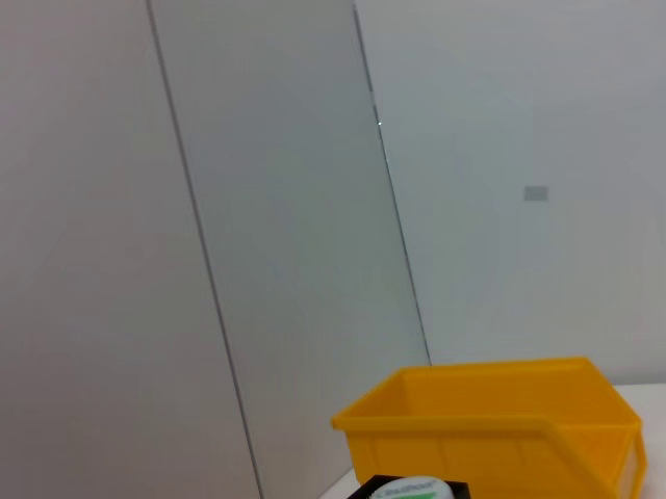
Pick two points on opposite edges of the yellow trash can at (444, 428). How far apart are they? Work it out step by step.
Actual size ~ 25.3 cm
Edges: (333, 428), (641, 428)
Size in the image = 641 - 333 = 308 px
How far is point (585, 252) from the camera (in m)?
0.817
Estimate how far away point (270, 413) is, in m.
0.642
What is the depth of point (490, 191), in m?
0.862
